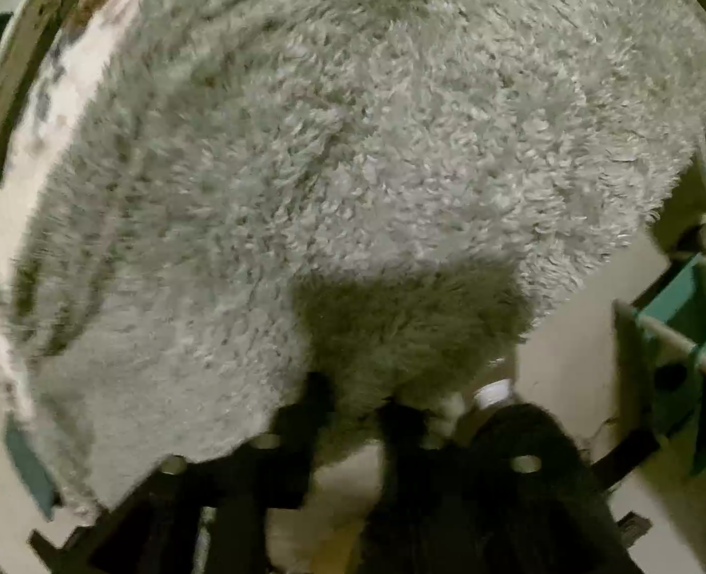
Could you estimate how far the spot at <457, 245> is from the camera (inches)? 3.9 inches
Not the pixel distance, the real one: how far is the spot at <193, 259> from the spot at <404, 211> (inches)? 3.0 inches
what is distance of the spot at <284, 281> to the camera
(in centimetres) 10.4 centimetres
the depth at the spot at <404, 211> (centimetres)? 9.5 centimetres
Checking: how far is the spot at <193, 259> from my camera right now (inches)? 4.0 inches
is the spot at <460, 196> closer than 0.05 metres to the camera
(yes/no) no
